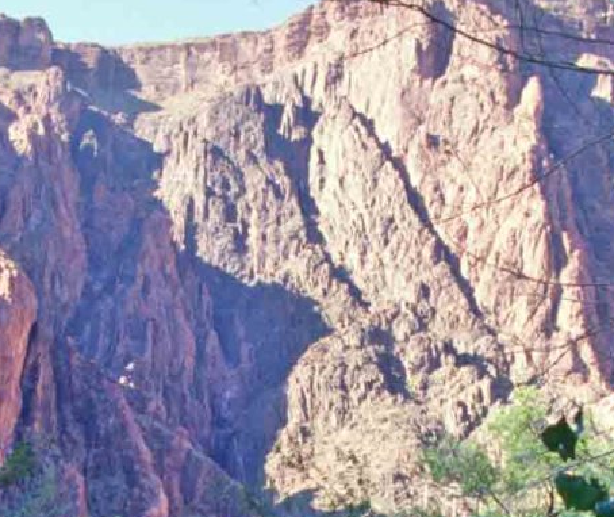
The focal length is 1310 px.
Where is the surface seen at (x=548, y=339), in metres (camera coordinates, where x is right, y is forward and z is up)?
(13.89, 76.23, -4.66)

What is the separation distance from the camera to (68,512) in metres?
60.9

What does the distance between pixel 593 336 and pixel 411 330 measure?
3020 inches

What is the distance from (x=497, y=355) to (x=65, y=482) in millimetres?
26493

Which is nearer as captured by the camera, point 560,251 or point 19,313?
point 19,313

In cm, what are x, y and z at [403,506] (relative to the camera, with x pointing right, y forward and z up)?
(211, 2846, -541)

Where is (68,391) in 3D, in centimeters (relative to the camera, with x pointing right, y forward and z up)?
(-1296, 7054, -723)

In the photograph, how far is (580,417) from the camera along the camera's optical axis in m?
2.65

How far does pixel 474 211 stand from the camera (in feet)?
13.8

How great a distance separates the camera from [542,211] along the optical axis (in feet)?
259

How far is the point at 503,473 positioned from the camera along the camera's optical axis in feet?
104

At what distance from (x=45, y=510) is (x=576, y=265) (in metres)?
52.0

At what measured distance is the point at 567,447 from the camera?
2584mm

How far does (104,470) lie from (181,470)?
6.55 m

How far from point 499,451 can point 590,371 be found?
89.7 feet

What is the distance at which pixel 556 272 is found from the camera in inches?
2996

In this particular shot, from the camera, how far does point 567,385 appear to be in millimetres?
65431

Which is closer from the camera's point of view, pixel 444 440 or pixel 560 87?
pixel 560 87

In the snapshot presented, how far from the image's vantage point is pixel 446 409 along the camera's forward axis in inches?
2878

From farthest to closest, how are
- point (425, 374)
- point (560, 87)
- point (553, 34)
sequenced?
1. point (425, 374)
2. point (560, 87)
3. point (553, 34)

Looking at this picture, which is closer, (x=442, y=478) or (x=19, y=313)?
(x=442, y=478)

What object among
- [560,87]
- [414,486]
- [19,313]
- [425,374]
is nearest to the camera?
[560,87]

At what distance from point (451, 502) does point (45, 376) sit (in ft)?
132
